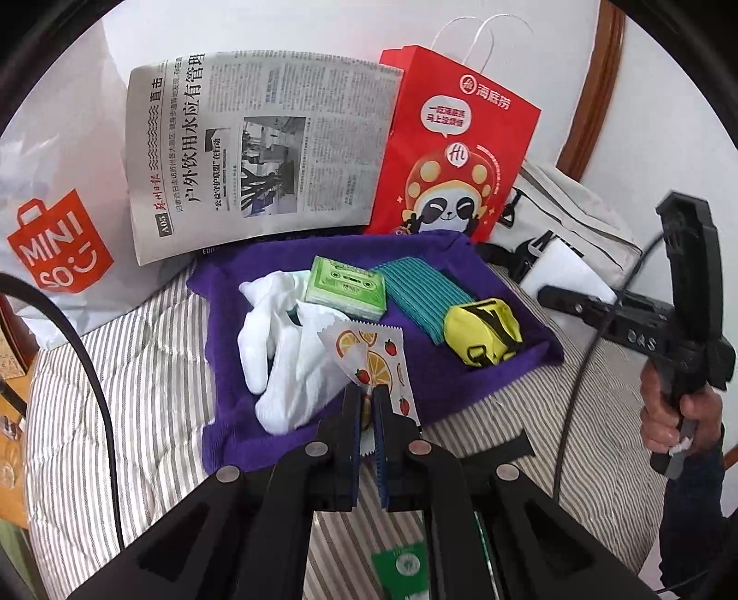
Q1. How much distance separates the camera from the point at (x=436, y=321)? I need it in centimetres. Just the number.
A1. 27.8

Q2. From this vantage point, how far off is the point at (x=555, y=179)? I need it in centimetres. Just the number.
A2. 34.8

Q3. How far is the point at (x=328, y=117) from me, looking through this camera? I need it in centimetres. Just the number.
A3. 22.7

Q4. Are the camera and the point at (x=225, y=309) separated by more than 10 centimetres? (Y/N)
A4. Y

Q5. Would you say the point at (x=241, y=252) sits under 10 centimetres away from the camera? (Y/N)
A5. N

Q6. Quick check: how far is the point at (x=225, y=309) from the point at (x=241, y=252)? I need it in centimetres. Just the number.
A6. 7.8

